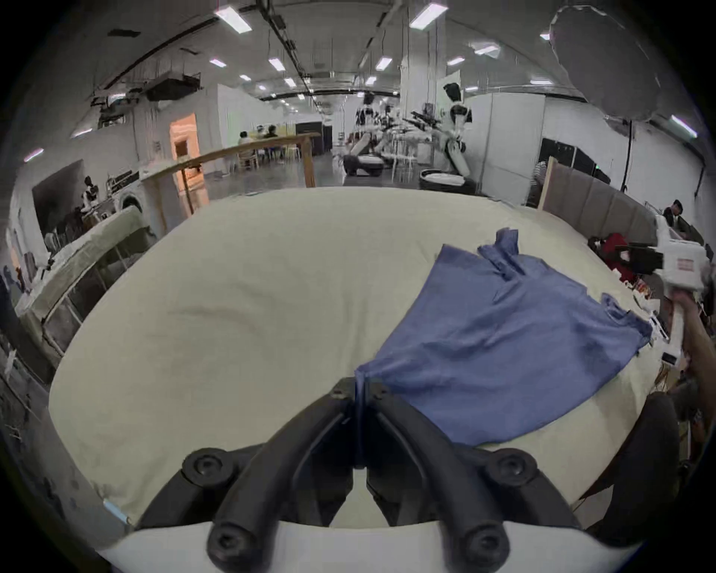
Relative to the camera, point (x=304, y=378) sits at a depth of 21.8 centimetres.
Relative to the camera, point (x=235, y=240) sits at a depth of 50.4 centimetres.
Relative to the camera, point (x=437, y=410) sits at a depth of 16.2 centimetres.
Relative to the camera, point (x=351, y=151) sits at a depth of 319.3 centimetres.
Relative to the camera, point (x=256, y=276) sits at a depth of 37.0 centimetres.
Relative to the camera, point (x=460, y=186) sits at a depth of 215.2 centimetres.
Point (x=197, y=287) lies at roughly 34.4 centimetres from the camera.
